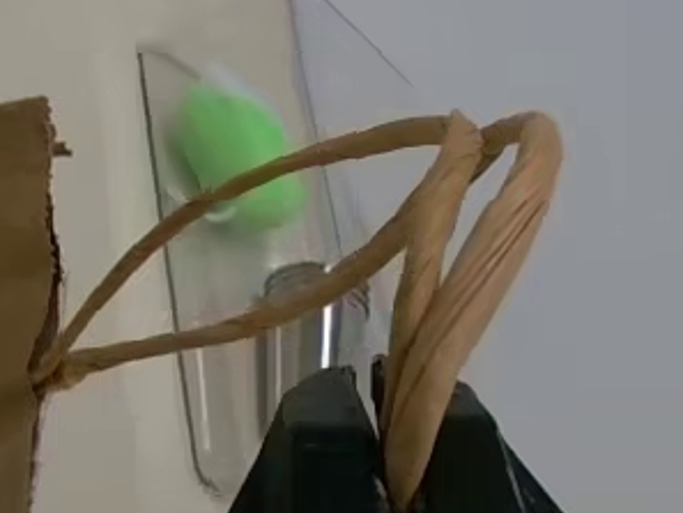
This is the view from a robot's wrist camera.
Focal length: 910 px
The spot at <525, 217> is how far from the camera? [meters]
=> 0.078 meters
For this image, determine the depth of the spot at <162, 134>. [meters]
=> 0.480 meters
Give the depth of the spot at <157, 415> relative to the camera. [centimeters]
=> 40.8 centimeters
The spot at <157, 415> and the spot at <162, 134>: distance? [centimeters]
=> 15.5 centimeters
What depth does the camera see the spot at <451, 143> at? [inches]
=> 3.3 inches
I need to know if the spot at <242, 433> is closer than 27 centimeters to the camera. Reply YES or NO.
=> NO
